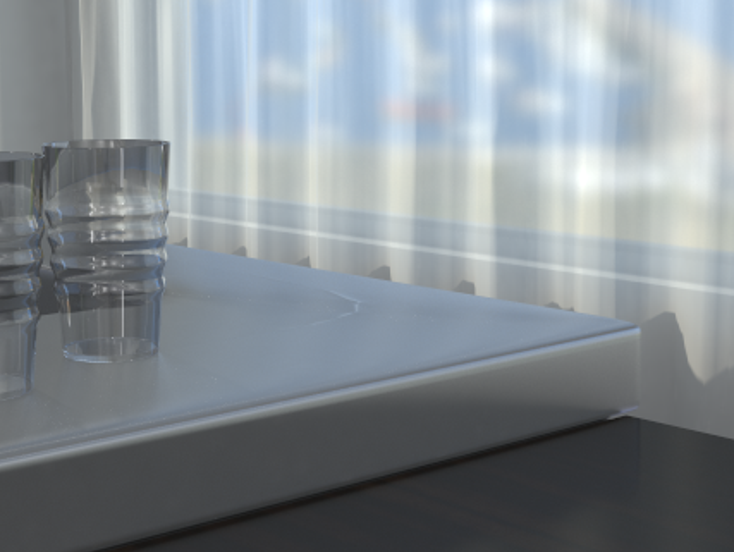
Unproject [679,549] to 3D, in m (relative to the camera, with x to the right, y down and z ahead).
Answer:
(0.14, 0.12, 0.70)

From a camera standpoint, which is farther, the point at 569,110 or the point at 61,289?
the point at 569,110

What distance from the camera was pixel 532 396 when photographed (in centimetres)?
89

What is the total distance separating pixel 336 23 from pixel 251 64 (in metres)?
0.41

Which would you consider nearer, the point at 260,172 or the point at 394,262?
the point at 394,262

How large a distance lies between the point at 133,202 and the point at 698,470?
337mm

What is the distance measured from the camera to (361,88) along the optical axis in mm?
4261

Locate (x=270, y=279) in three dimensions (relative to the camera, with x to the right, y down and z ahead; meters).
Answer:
(-0.07, 0.00, 1.12)

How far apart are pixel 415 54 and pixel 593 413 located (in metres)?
3.17

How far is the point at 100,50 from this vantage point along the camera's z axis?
5.18 meters

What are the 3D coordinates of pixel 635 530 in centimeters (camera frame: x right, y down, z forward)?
(13, 12, 73)

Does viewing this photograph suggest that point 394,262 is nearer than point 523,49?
No

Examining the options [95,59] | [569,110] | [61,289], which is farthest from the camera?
[95,59]

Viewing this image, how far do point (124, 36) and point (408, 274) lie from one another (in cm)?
158

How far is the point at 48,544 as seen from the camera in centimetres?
68

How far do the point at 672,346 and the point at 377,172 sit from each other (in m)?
1.07

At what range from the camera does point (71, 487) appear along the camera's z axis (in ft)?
2.23

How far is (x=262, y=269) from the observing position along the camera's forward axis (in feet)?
3.85

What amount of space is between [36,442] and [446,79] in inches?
135

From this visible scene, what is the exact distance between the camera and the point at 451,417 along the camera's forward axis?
2.77ft

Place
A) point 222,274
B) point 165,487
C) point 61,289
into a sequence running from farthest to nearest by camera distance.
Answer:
point 222,274
point 61,289
point 165,487

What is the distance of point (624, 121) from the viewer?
141 inches

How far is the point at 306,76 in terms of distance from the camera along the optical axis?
4.47m
